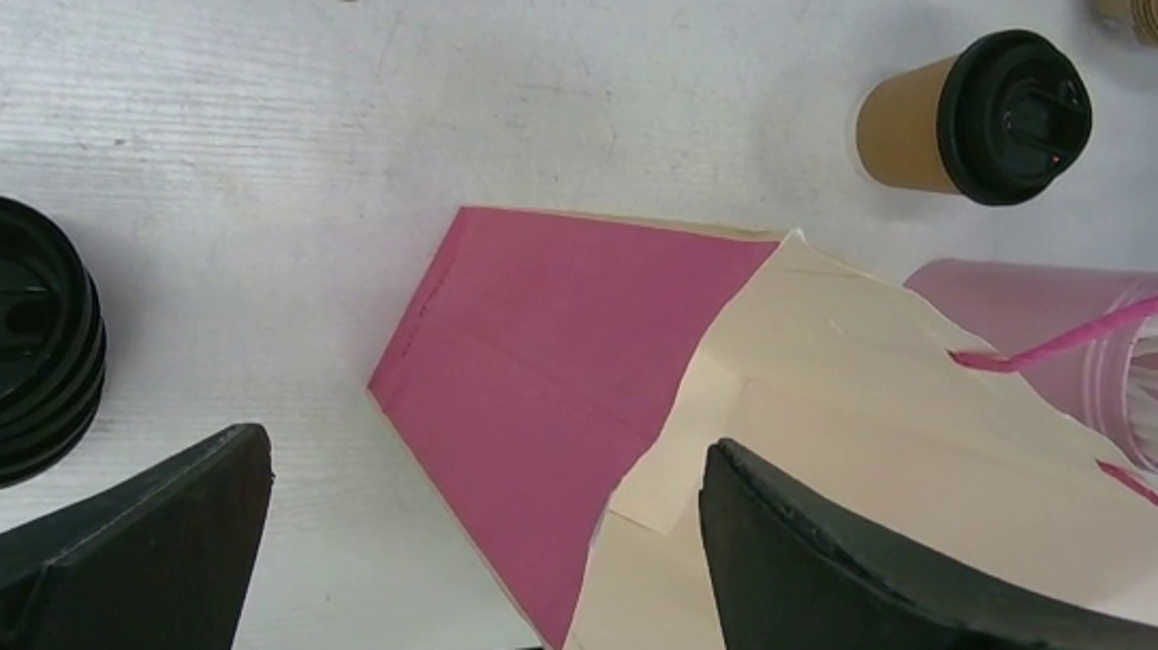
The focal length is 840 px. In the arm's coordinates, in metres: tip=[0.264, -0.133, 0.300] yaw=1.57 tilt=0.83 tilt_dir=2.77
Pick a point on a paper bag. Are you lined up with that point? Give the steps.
Paper bag: at (565, 370)
Going straight down, the gripper lands at: (297, 318)
Offset right in the image ~ 0.051 m
Offset up in the image ~ 0.000 m
Image right, in the arm's axes = (cos(yaw), sin(yaw)) = (cos(1.57), sin(1.57)) = (0.001, 1.000)
Image up, in the arm's axes = (-sin(yaw), cos(yaw)) = (-1.000, 0.001)
Move = offset right * image right + offset up * image up = 0.051 * (0.001, 1.000) + 0.000 * (-1.000, 0.001) = (0.000, 0.051) m
New position = tip + move = (0.264, -0.133) + (0.000, 0.051) = (0.264, -0.082) m
Distance to move = sqrt(0.000**2 + 0.051**2) = 0.051 m
Lined up (within 0.02 m)? 0.051 >= 0.02, so no
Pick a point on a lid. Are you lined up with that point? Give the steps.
Lid: at (1015, 118)
Going straight down, the gripper lands at: (297, 318)
Offset right in the image ~ 0.344 m
Offset up in the image ~ 0.102 m
Image right, in the arm's axes = (cos(yaw), sin(yaw)) = (cos(1.57), sin(1.57)) = (0.001, 1.000)
Image up, in the arm's axes = (-sin(yaw), cos(yaw)) = (-1.000, 0.001)
Move = offset right * image right + offset up * image up = 0.344 * (0.001, 1.000) + 0.102 * (-1.000, 0.001) = (-0.102, 0.344) m
New position = tip + move = (0.264, -0.133) + (-0.102, 0.344) = (0.162, 0.211) m
Distance to move = sqrt((-0.102)**2 + 0.344**2) = 0.359 m
Lined up (within 0.02 m)? 0.359 >= 0.02, so no
